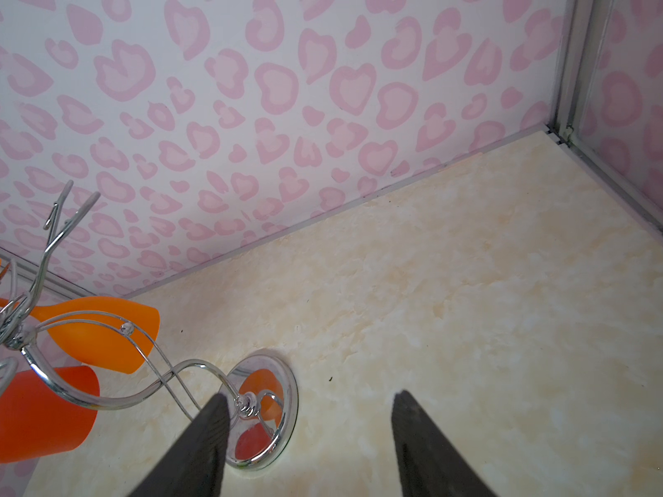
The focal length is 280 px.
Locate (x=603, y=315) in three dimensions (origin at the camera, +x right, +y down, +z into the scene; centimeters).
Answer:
(29.2, 6.8, 32.7)

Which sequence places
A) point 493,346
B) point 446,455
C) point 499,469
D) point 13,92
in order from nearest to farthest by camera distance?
1. point 446,455
2. point 499,469
3. point 493,346
4. point 13,92

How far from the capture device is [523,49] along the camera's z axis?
1.423ft

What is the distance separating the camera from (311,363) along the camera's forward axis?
1.390 feet

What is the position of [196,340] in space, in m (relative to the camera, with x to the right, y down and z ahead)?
(-0.279, 0.178, 0.547)

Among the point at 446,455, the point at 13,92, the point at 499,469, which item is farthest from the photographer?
the point at 13,92

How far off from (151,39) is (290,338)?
18.40 inches

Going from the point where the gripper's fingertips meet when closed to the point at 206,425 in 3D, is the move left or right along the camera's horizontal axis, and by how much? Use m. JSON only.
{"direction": "left", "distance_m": 0.025}

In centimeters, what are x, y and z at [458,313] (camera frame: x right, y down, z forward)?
(16.6, 8.1, 38.4)

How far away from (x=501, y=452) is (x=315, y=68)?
1.657 feet

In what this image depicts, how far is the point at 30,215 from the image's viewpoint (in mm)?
557

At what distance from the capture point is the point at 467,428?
1.035 feet

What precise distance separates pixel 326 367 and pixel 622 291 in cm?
35.5

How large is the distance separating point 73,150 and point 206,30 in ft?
1.10

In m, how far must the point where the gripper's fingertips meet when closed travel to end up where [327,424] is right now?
0.32

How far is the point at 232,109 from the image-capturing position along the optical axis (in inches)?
17.74

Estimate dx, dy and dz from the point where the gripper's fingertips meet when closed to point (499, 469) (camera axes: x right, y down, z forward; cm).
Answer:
(17.4, 15.4, 19.5)

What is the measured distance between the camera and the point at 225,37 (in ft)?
1.25

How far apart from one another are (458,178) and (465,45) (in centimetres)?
18.3

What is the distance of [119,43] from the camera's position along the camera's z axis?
37.2cm

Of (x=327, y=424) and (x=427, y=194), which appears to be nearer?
(x=327, y=424)

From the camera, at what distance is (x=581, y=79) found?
0.45 m

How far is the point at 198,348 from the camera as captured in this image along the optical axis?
21.00 inches

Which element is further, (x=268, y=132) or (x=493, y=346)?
(x=268, y=132)

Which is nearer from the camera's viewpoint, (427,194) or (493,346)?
(493,346)

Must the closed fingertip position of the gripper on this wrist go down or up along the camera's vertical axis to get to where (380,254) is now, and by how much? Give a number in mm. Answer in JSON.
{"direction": "up", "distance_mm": 41}
